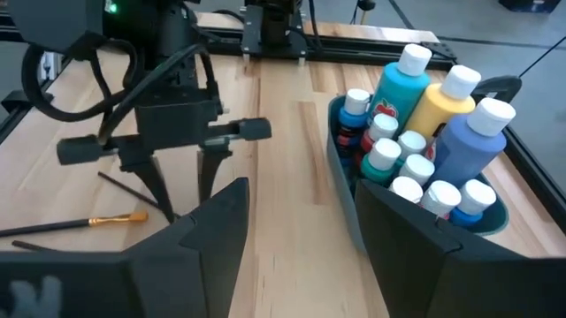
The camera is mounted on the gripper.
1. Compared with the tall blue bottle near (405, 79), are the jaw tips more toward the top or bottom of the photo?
bottom
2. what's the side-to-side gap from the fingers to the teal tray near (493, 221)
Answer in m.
0.194 right
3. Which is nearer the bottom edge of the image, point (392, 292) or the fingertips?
point (392, 292)
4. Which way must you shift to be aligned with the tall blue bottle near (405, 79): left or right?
right
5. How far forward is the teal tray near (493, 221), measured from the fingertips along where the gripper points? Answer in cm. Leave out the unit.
13.9
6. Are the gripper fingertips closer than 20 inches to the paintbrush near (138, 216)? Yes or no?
yes
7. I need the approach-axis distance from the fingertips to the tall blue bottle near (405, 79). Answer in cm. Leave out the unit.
21.2
